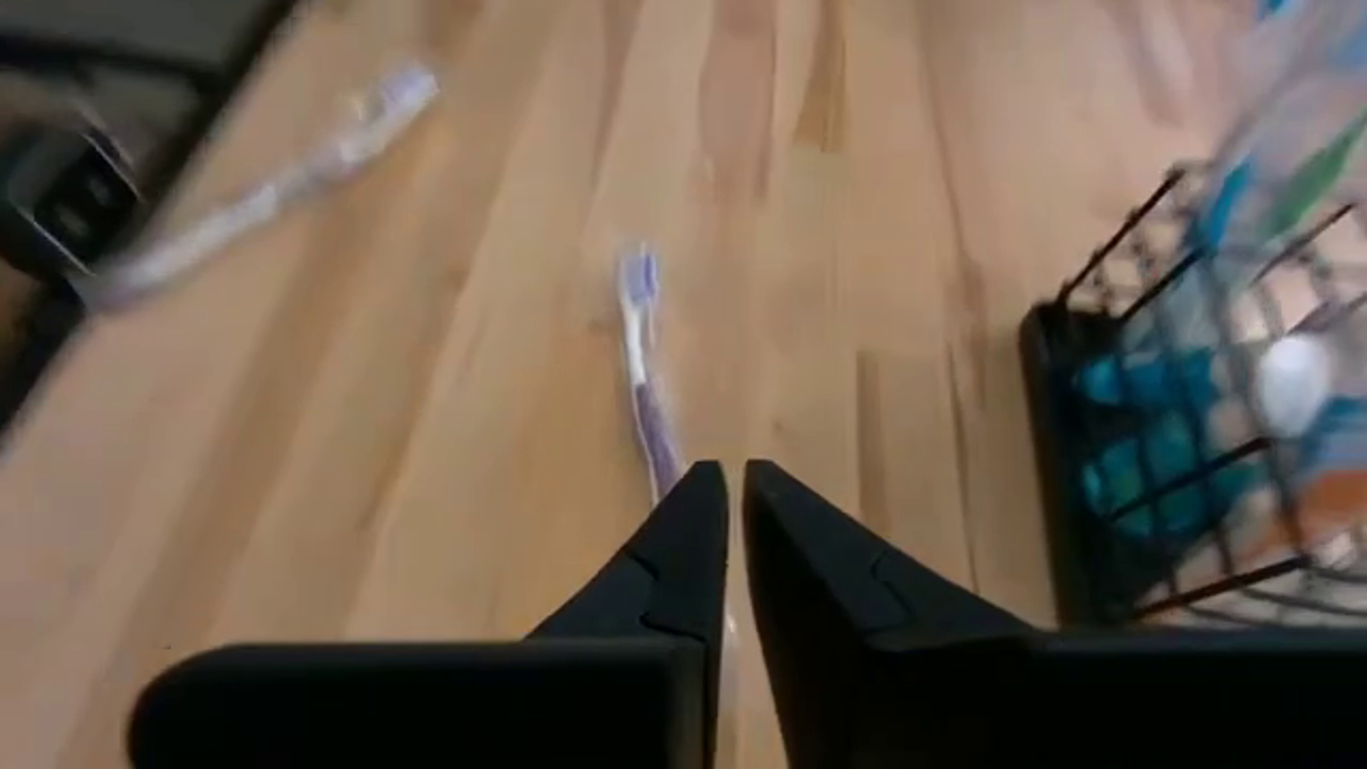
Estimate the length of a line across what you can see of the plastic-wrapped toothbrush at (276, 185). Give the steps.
Actual size ≈ 19.0 cm
Edge pixels: (90, 304), (436, 84)
Apparent size = √((436 - 90)² + (304 - 84)²) = 410 px
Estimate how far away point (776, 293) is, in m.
0.330
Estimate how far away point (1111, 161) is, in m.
0.416
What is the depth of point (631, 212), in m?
0.346
